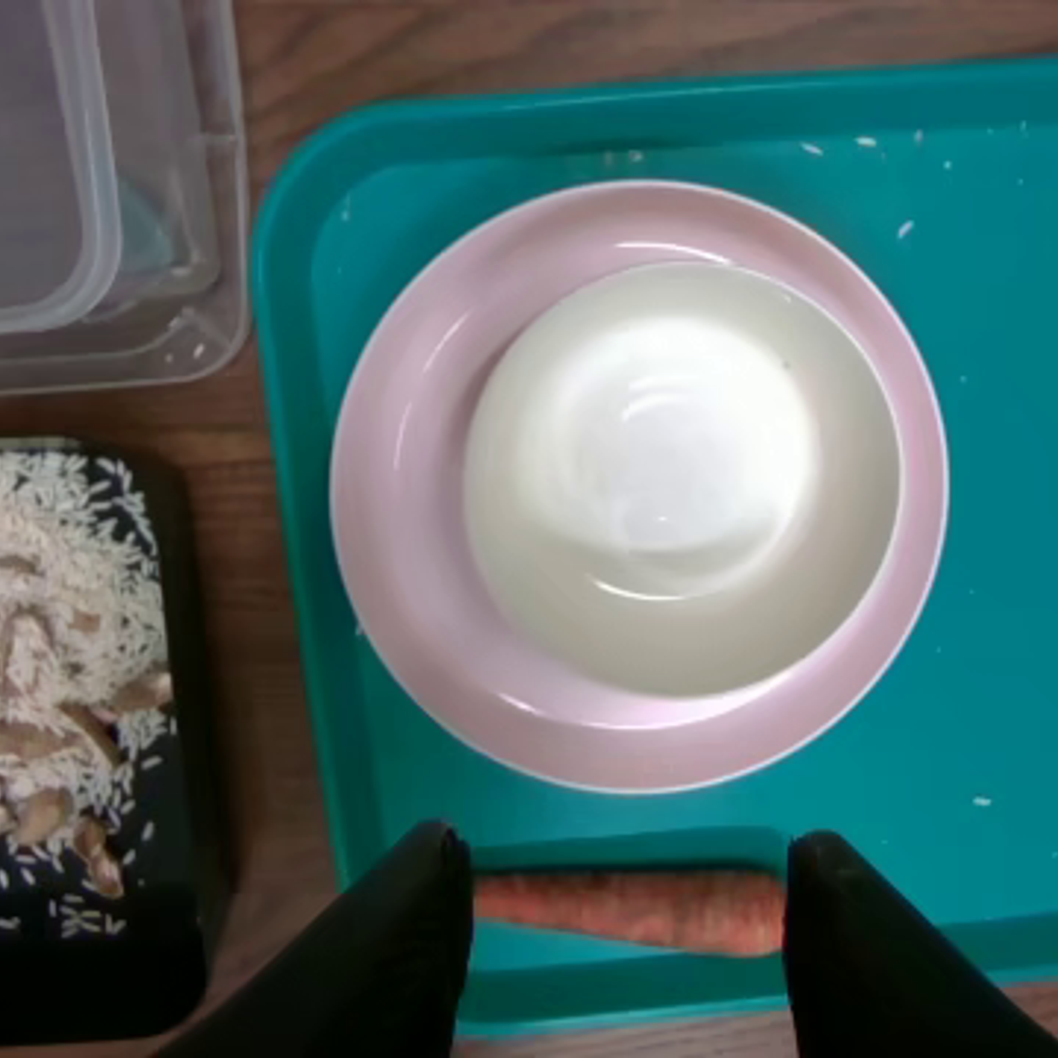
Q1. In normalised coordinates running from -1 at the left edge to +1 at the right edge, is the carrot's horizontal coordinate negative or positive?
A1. Positive

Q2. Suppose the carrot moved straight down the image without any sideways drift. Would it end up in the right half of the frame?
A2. Yes

